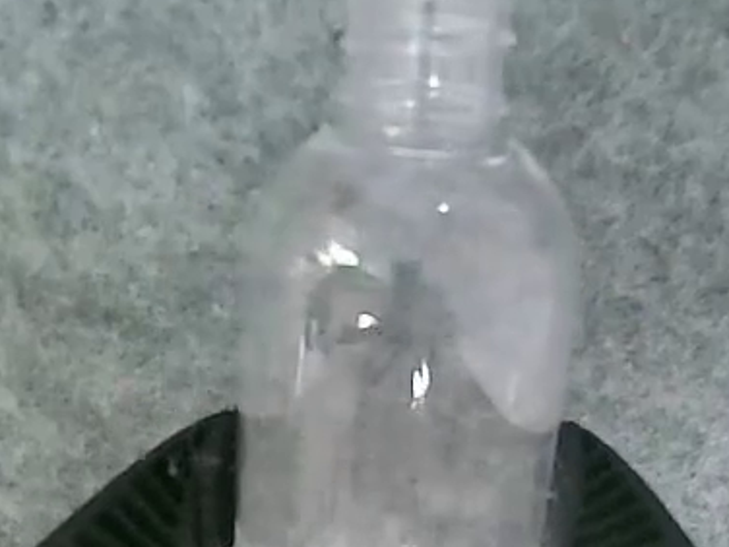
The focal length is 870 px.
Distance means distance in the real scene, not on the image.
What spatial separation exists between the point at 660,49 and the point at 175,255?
7.4 centimetres

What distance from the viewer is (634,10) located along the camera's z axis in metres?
0.121

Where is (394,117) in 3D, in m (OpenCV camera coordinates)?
(0.004, -0.021, 0.116)

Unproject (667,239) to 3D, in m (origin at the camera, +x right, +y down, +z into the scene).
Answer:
(0.045, -0.005, 0.132)

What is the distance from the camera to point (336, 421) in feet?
0.415

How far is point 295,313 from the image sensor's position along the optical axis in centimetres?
12.3

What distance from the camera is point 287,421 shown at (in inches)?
4.97

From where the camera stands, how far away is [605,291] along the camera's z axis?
13.3cm

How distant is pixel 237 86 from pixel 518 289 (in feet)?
0.160

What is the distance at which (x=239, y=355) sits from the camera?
126mm

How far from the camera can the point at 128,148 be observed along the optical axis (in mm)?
121

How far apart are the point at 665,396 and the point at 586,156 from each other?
42 millimetres

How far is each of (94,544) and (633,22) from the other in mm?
97

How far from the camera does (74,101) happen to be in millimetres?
119

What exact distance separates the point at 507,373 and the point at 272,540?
4.3 centimetres

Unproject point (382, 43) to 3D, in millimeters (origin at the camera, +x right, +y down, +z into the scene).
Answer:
(2, -30, 118)

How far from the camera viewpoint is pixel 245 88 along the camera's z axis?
0.120 metres

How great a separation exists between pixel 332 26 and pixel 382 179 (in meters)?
0.021
